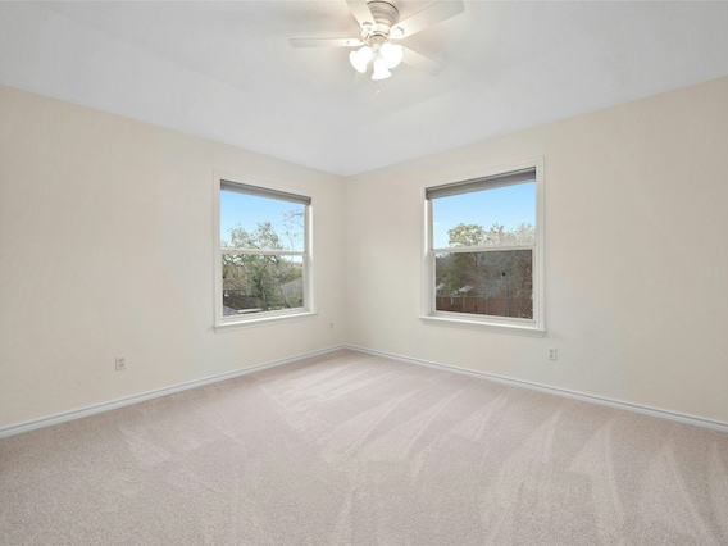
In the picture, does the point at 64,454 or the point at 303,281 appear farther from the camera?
the point at 303,281

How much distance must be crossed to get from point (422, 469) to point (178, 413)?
79.2 inches

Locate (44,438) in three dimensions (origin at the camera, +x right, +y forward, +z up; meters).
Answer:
(-2.20, 2.44, -1.14)

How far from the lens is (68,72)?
2534 mm

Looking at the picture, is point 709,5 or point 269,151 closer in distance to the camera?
point 709,5

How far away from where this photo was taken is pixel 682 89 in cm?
259

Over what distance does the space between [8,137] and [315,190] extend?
2838 mm

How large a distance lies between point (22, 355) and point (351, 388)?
254 centimetres

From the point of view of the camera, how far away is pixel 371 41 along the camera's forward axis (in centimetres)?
217

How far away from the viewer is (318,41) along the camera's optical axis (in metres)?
2.13

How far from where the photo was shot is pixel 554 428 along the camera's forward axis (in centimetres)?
255

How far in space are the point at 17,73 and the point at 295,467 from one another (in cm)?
323

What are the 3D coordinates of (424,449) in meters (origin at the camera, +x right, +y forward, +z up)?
(0.40, 2.29, -1.15)

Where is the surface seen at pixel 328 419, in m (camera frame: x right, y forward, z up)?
(-0.27, 2.73, -1.14)

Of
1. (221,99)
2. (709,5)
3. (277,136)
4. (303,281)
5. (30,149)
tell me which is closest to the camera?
(709,5)

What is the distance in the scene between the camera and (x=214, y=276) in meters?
3.62

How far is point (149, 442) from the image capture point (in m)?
2.39

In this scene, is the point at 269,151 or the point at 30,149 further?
the point at 269,151

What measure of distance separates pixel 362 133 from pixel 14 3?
277 cm

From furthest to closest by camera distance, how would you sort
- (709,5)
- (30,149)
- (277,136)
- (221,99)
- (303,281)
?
(303,281) > (277,136) > (221,99) > (30,149) > (709,5)

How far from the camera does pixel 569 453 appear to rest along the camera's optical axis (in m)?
2.22

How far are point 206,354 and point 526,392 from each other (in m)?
3.13

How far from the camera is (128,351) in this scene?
9.99ft
